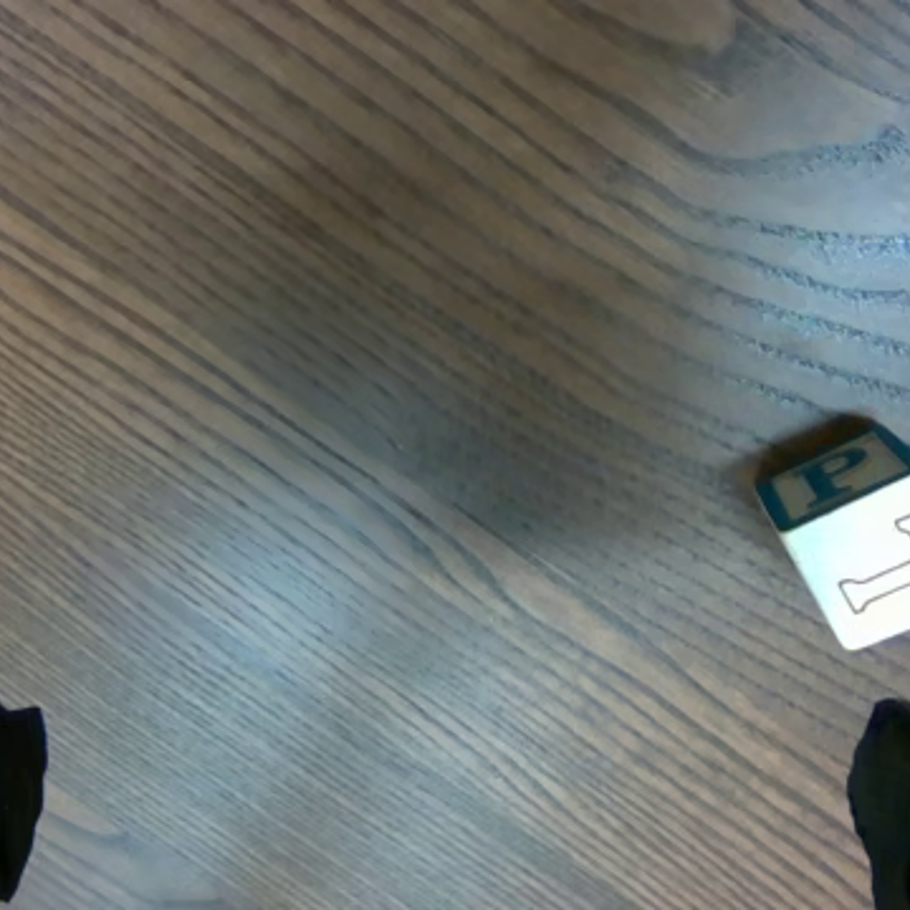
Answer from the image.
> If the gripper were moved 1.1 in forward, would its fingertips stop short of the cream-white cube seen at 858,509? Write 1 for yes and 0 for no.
1
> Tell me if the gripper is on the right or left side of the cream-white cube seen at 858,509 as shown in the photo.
left
